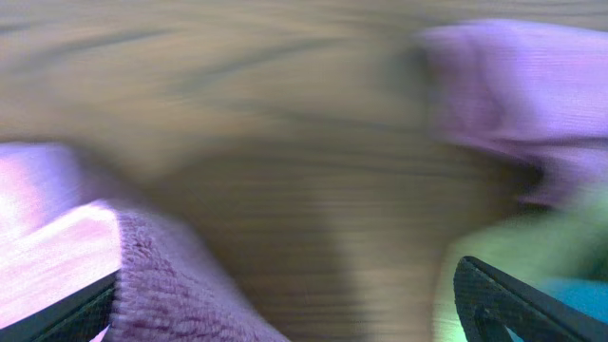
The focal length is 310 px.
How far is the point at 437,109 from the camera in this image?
20.9cm

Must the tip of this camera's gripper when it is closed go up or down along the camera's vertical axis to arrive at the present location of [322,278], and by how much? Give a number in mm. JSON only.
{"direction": "down", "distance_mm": 29}

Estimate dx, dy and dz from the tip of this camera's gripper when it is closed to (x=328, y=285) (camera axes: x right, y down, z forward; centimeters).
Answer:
(1.6, 3.3, 8.5)

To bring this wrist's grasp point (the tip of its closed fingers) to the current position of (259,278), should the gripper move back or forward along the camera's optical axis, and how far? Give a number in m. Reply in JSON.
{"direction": "forward", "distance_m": 0.083}

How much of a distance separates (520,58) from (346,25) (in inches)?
4.37

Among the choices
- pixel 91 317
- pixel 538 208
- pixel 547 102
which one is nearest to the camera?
pixel 91 317

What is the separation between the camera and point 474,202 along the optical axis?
0.643ft

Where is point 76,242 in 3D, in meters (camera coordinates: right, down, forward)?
(-0.128, 0.042, 0.174)

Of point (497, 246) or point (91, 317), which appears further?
point (497, 246)

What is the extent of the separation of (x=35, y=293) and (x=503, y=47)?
30.0cm

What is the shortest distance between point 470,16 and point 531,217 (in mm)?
150

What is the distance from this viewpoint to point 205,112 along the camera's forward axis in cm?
19.8

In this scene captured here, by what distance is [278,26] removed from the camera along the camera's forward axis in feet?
0.709

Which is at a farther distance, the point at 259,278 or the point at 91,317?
the point at 259,278

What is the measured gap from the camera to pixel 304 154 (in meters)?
0.196

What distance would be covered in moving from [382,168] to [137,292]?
153mm

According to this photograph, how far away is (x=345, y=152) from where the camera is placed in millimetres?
198

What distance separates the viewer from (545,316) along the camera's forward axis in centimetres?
6.1

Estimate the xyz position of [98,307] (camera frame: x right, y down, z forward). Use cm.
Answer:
(-4.6, 3.1, 6.9)

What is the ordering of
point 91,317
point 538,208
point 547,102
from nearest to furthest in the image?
1. point 91,317
2. point 547,102
3. point 538,208

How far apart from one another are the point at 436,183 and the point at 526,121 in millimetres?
60

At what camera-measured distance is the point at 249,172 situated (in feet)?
0.629

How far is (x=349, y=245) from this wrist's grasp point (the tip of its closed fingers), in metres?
0.096

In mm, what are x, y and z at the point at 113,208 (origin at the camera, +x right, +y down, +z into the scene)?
(-111, 23, 181)

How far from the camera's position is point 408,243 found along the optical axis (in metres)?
0.188
